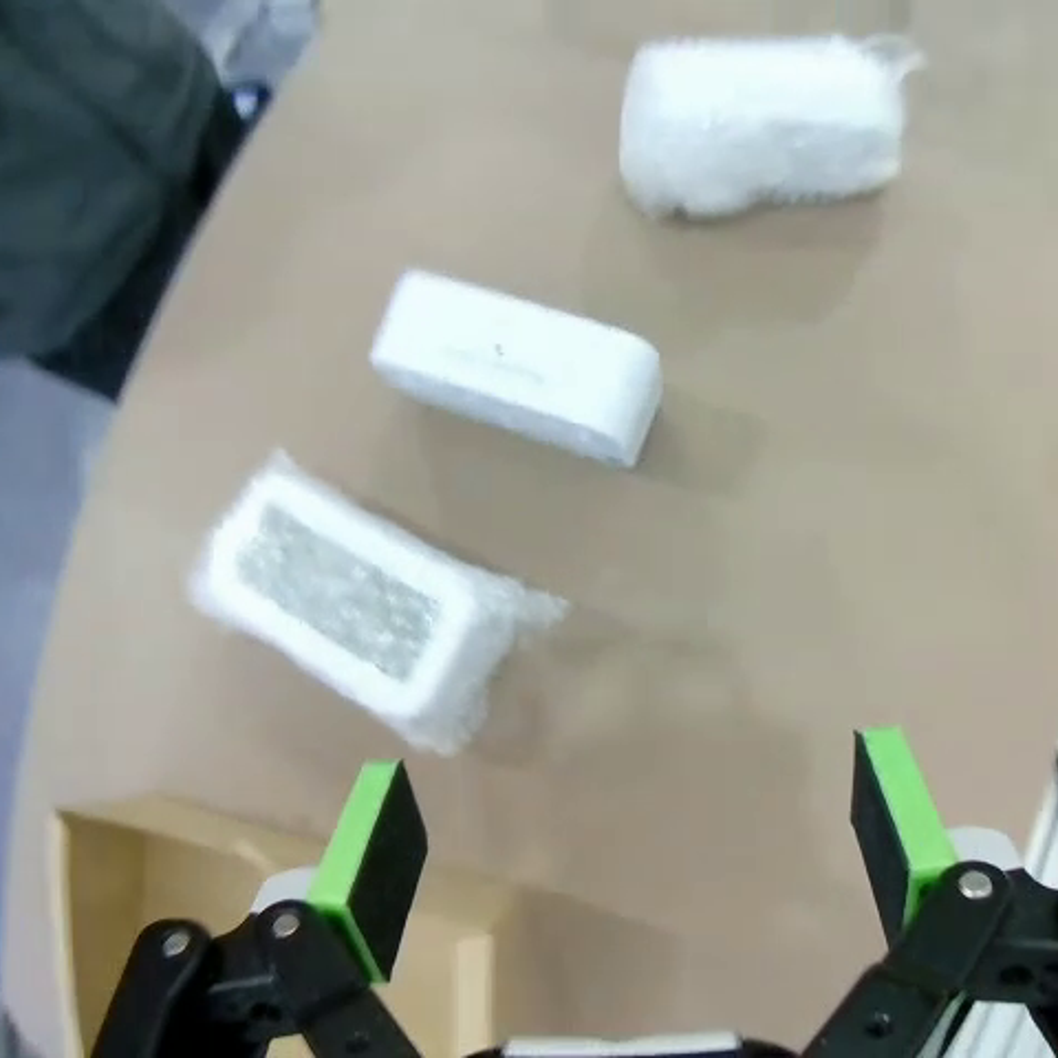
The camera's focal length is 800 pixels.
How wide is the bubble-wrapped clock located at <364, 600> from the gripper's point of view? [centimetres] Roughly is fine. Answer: 8 cm
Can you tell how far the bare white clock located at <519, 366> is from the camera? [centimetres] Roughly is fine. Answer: 35 cm
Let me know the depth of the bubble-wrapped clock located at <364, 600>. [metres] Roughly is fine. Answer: 0.36 m
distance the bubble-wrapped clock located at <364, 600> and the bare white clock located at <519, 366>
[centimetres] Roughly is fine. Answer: 13 cm
